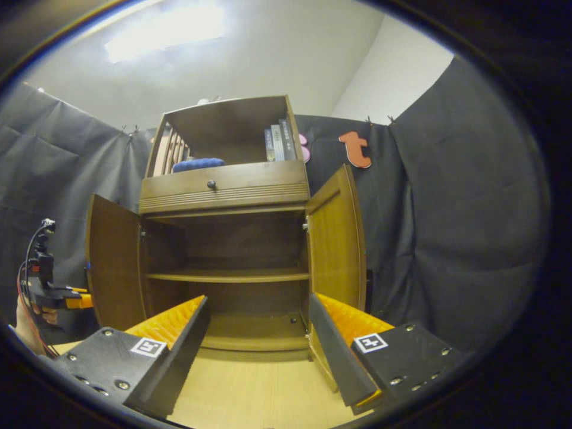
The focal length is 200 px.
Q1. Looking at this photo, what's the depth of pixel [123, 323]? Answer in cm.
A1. 30.5 cm

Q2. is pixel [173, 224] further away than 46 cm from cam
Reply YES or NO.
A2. YES

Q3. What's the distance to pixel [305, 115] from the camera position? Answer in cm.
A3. 114.3 cm

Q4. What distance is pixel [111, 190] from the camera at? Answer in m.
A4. 0.694 m

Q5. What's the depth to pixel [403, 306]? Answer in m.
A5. 0.920 m

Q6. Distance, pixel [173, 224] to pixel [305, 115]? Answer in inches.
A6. 43.8 in

